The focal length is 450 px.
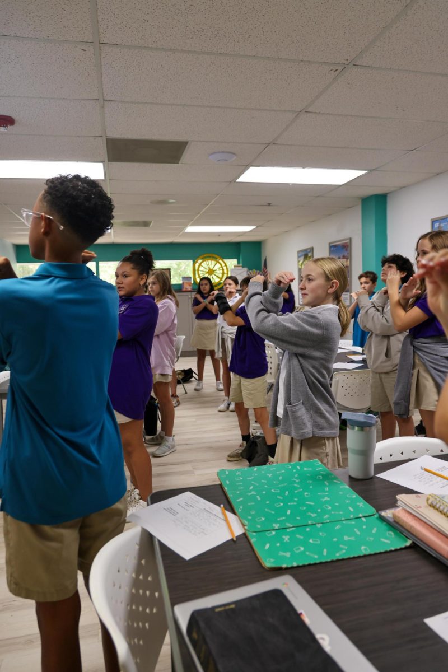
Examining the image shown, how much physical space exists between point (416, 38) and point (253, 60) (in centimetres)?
84

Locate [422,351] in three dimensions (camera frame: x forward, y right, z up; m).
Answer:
(2.39, 1.06, -0.09)

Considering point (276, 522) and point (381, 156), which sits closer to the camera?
point (276, 522)

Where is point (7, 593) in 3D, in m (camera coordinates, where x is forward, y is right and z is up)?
(1.98, -0.96, -1.14)

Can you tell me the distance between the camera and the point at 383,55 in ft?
8.02

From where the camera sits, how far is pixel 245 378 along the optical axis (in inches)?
133

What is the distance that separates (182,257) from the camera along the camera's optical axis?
1196 cm

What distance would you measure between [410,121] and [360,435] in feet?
10.2

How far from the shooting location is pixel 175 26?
83.7 inches

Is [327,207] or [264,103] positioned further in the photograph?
[327,207]

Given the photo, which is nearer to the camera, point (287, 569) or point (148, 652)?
point (287, 569)

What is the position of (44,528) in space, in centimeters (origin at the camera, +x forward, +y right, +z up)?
(109, -44, -47)

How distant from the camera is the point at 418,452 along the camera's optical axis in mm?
1589

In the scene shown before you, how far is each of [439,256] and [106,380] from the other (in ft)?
2.94

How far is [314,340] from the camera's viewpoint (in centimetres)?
174

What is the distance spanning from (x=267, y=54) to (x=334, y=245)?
17.2 ft

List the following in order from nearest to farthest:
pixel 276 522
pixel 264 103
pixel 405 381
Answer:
pixel 276 522 < pixel 405 381 < pixel 264 103

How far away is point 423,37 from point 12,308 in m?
2.45

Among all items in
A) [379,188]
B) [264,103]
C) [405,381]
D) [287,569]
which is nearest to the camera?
[287,569]

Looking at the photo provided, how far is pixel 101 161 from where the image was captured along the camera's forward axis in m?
4.27

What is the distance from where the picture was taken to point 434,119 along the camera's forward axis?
3.38 meters

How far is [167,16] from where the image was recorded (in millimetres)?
2049

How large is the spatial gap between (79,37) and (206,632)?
2541 millimetres
